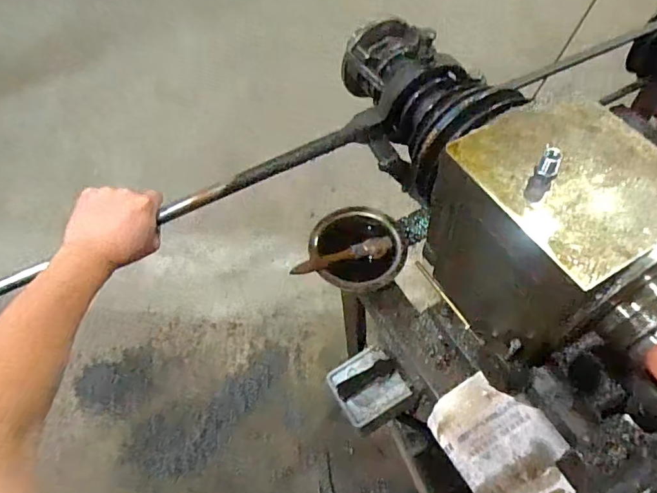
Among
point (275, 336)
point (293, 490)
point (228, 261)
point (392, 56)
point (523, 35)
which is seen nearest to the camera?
point (392, 56)

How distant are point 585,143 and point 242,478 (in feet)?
3.787

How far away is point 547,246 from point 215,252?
1347 millimetres

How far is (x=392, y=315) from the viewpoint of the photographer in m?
0.677

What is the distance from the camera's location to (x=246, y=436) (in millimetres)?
1278

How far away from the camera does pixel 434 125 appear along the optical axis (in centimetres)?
48.7

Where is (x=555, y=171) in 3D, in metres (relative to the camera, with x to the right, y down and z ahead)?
(0.186, -0.061, 0.386)

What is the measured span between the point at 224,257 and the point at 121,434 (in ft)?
1.948

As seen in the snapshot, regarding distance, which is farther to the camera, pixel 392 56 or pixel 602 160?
pixel 392 56

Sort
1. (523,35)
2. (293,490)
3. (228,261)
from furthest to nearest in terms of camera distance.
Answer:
(523,35) → (228,261) → (293,490)

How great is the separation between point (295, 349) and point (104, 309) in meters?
0.570

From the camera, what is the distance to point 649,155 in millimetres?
402

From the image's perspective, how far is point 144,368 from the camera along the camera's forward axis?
1.407m

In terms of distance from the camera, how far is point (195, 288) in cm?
153.0

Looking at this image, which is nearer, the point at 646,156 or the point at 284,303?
the point at 646,156

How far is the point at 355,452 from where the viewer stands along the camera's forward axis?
4.062ft

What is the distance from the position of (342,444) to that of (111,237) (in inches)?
38.66

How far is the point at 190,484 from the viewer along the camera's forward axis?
1.232 m

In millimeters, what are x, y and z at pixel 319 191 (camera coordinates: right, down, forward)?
(-34, -198, 1748)

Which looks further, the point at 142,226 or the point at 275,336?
the point at 275,336

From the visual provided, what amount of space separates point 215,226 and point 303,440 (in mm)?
743

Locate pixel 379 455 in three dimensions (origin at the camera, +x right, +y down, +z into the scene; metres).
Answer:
(0.134, 0.547, 1.229)

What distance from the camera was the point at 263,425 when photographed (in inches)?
51.19
